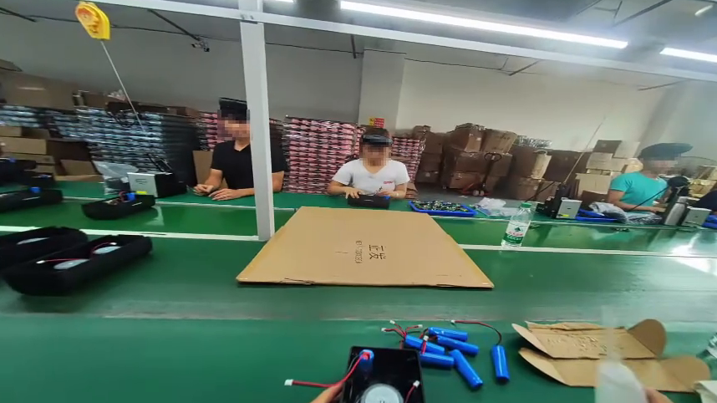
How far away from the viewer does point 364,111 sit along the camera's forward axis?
6.031 metres

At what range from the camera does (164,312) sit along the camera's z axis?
534 millimetres

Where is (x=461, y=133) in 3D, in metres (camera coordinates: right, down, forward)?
(2.089, -1.791, 5.174)

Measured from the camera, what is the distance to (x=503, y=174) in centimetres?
515.9

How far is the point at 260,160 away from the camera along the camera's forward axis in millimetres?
787

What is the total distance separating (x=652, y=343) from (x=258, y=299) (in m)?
0.780

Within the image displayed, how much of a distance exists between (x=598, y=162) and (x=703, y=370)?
24.886 feet

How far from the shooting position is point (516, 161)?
5309 mm

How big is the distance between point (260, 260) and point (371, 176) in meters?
0.988

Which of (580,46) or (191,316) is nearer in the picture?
(191,316)

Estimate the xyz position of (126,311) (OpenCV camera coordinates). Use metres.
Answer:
(-0.437, 0.280, 0.537)

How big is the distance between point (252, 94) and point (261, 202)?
0.381m

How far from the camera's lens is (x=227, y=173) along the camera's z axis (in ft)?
5.889

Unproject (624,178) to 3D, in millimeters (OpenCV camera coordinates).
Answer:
(2037, -231, 1809)

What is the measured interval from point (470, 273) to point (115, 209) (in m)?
1.379

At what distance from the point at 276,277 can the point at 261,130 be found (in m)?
0.511

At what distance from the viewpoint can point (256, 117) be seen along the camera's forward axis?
749 millimetres

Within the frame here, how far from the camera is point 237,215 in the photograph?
4.634ft

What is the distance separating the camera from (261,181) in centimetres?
80.8

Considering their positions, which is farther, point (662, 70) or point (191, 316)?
point (662, 70)
